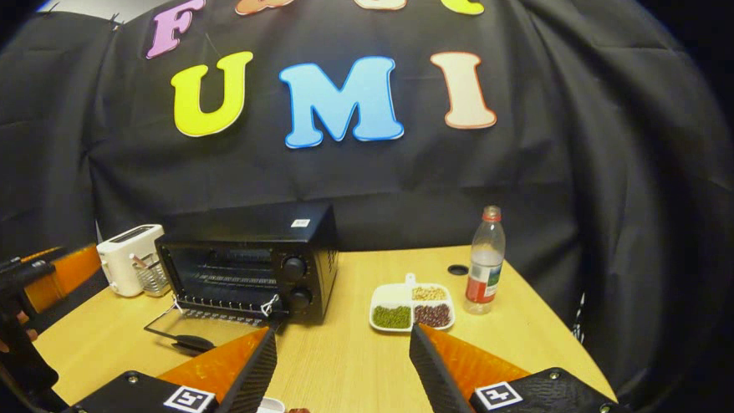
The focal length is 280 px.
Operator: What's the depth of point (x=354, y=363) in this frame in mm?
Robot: Approximately 331 mm
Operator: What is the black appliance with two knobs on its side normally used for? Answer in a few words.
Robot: Baking or toasting food
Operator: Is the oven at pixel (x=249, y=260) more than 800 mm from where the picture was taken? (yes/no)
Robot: No
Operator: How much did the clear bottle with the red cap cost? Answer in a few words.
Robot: Can't tell from the photo
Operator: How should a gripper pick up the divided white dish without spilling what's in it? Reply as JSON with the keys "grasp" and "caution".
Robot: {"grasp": "hold it firmly by the rim or the small tab", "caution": "keep it level and move slowly so the loose beans don't spill"}
